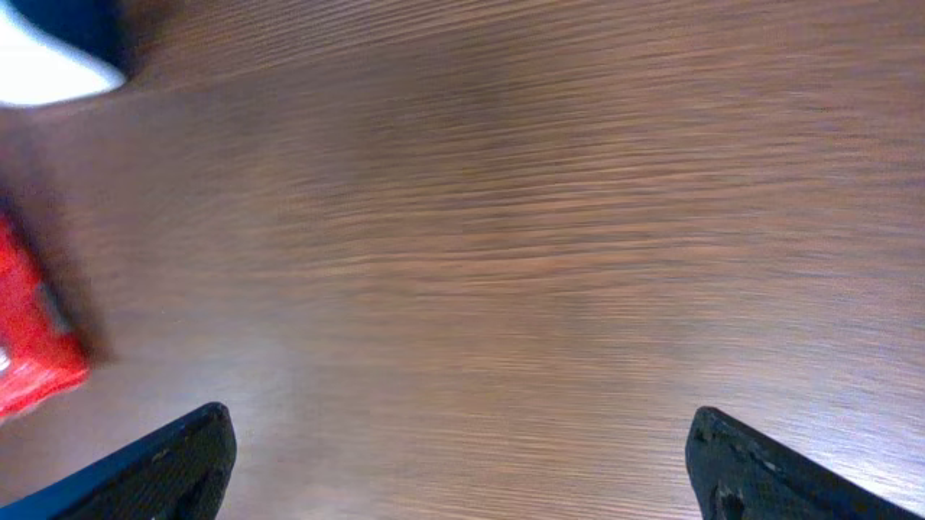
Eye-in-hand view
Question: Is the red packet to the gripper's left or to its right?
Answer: left

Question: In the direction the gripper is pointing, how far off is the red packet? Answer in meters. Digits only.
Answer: 0.129

